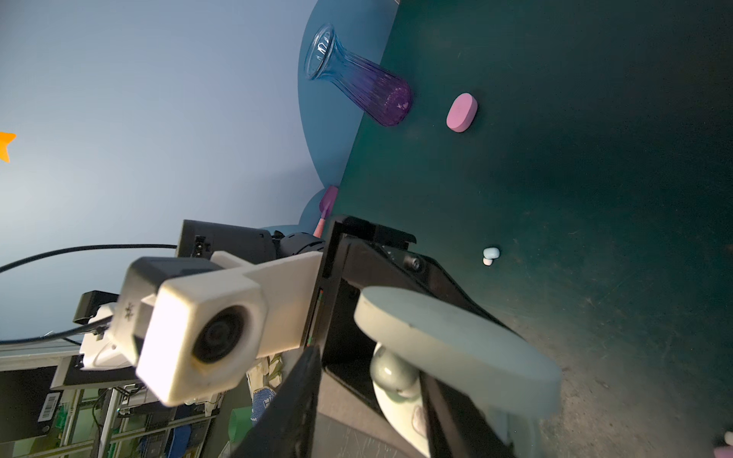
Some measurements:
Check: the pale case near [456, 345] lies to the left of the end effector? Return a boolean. False
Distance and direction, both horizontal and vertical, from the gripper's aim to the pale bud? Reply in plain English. Needs 0.3 in to the right and 0.0 in down to point at the pale bud.
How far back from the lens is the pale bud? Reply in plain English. Depth: 3.7 in.
